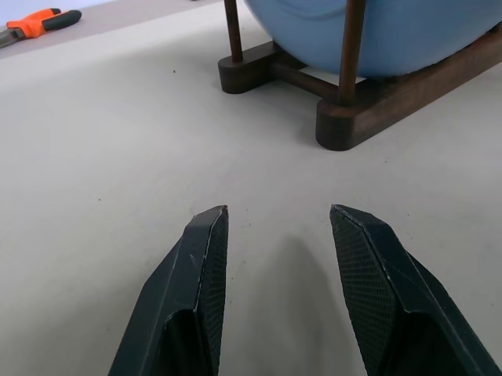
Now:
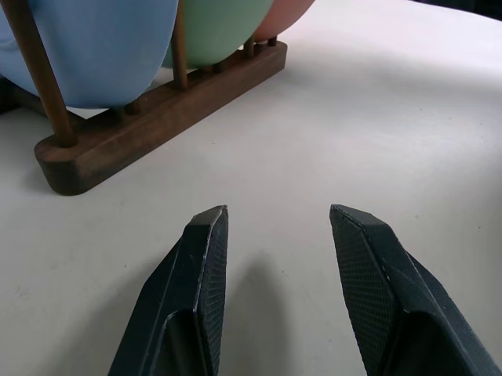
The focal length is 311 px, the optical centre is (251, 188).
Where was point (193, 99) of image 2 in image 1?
[444, 73]
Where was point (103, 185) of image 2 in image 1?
[360, 145]
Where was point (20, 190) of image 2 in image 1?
[291, 144]
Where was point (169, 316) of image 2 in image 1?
on the gripper
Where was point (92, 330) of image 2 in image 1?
hidden
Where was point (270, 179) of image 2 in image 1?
out of view
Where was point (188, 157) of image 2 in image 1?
[435, 128]
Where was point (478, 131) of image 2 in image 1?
out of view
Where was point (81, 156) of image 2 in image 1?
[359, 114]
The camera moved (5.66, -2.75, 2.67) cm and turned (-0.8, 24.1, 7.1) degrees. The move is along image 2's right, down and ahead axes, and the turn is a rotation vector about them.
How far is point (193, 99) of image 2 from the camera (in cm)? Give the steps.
Match in image 1: (444, 73)
Lens distortion: small
Without the rotation = (444, 73) rotated by (0.8, -24.1, -7.1) degrees = (281, 71)
Disparity in x = 281 − 193 = 88 px
Pixels from centre = 281 − 251 = 30 px
Depth = (focal length × move right − pixels from centre × move ahead) / disparity = (311 × 5.66 − 30 × 2.67) / 88 = (1760.26 − 80.1) / 88 = 1680.16 / 88 = 19.1 cm
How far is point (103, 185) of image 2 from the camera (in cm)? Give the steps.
Match in image 1: (360, 145)
Lens distortion: small
Without the rotation = (360, 145) rotated by (0.8, -24.1, -7.1) degrees = (219, 138)
Disparity in x = 219 − 103 = 116 px
Pixels from centre = 219 − 251 = -32 px
Depth = (focal length × move right − pixels from centre × move ahead) / disparity = (311 × 5.66 − (-32) × 2.67) / 116 = (1760.26 − (-85.44)) / 116 = 1845.7 / 116 = 15.9 cm
